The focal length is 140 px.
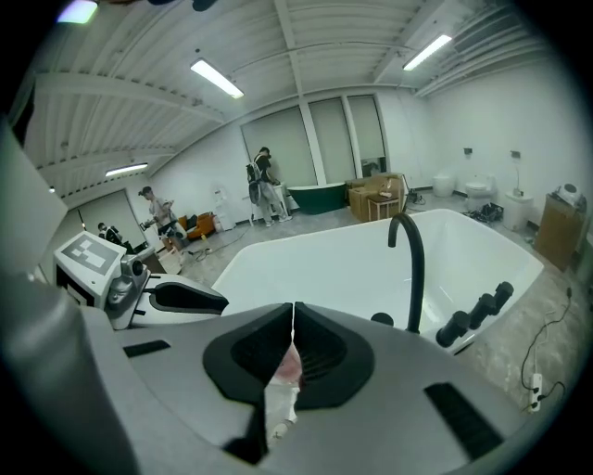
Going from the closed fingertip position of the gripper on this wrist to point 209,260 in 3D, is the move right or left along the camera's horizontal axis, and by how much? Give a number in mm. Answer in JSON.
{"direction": "left", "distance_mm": 1597}

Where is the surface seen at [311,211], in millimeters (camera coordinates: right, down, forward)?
(381, -532, 3157)

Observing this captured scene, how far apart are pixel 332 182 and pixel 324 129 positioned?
52.26 inches

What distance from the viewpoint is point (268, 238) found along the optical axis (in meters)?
2.596

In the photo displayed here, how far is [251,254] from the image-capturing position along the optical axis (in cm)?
92.2

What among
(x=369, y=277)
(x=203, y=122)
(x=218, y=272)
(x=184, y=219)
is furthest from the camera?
(x=184, y=219)

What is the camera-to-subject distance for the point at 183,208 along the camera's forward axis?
4076 millimetres

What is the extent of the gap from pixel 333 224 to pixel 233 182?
291.7 centimetres

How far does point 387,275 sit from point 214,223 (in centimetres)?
441.1

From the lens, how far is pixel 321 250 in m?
0.867

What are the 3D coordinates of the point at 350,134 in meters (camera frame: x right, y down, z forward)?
(1.319, -2.378, 2.785)

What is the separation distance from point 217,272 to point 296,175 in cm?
283.2

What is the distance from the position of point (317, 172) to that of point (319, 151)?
1.629ft

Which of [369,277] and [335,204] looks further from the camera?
[335,204]

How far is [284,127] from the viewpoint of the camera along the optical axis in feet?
9.623

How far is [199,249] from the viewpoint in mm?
3081

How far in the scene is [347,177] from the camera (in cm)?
333.6

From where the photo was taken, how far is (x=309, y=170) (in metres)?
3.350

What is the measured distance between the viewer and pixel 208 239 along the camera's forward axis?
3525 millimetres

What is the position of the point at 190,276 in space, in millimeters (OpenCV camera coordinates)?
(-1775, 707, 2008)

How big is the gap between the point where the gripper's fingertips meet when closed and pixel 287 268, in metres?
0.828

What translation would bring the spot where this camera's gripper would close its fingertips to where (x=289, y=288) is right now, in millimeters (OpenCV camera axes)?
(-31, 325, 826)

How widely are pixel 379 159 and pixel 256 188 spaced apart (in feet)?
10.341

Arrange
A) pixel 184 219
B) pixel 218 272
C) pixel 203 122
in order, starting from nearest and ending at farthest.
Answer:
1. pixel 218 272
2. pixel 203 122
3. pixel 184 219

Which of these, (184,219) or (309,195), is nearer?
(309,195)

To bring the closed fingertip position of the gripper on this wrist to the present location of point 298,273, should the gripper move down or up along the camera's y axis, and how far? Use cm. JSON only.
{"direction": "down", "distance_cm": 20.5}

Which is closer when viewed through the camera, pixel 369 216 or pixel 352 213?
pixel 369 216
